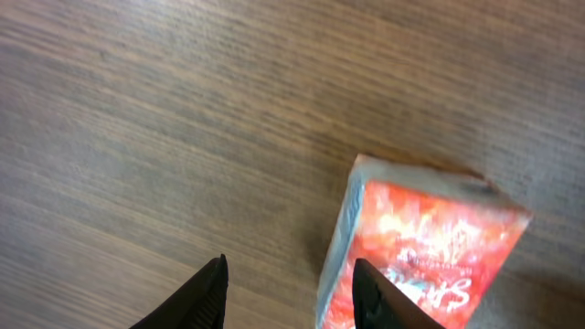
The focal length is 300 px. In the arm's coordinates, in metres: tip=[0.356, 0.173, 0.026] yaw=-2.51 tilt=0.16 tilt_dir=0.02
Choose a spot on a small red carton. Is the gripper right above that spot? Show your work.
Small red carton: at (422, 246)
Going straight down, the gripper lands at: (300, 216)
Gap right in the image ≈ 0.044 m
Gap up in the image ≈ 0.005 m (measured parallel to the ground, though from here the point appears below the landing spot)
Image right, in the arm's axes = (cos(yaw), sin(yaw)) = (cos(-2.51), sin(-2.51)) = (-0.807, -0.590)
Image up, in the arm's axes = (-sin(yaw), cos(yaw)) = (0.590, -0.807)
Move = gap right · image right + gap up · image up = 0.044 · (-0.807, -0.590) + 0.005 · (0.590, -0.807) = (-0.033, -0.030) m
Target = tip + move = (0.356, 0.173) + (-0.033, -0.030) = (0.323, 0.143) m
Distance to move = √((-0.033)² + (-0.030)²) = 0.045 m
Lined up (within 0.02 m)? 0.045 ≥ 0.02, so no
